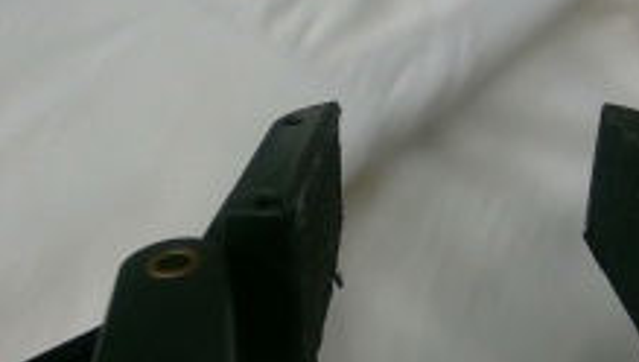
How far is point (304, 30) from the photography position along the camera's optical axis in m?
0.235

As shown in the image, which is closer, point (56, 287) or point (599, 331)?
point (599, 331)

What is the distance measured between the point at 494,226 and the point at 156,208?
0.344ft

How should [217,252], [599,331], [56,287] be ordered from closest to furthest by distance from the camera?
1. [217,252]
2. [599,331]
3. [56,287]

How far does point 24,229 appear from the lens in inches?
8.54

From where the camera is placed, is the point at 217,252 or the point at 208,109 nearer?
the point at 217,252

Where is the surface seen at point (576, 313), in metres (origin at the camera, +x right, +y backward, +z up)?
(0.067, -0.160, -0.035)

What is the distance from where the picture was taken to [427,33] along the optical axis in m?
0.222

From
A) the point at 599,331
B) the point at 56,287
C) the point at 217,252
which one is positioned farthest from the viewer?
the point at 56,287

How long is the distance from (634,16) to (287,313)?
0.187 metres

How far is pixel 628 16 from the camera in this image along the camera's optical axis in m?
0.208

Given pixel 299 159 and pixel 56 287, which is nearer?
pixel 299 159

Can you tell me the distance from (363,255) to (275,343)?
104 mm

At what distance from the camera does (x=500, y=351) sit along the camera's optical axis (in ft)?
0.525

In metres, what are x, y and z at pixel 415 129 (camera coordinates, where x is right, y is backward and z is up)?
(0.031, -0.201, 0.016)

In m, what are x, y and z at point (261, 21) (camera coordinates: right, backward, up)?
(-0.022, -0.243, 0.061)

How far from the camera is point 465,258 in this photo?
174mm

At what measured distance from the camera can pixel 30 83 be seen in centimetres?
25.3

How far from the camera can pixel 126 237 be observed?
0.205m

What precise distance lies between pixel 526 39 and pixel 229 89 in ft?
0.349

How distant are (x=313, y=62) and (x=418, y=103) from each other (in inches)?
1.70

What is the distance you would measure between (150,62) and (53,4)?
6.4cm

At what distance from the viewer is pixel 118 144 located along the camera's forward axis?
22.7cm
